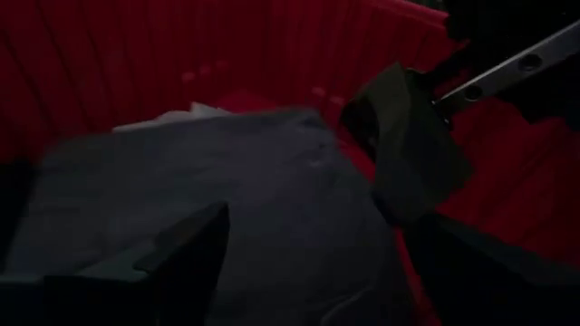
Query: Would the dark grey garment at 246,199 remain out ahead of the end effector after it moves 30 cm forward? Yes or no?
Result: no
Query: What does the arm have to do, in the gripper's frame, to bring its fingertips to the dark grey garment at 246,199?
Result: left by 1.9 in, then down by 1.9 in, then forward by 4.4 in
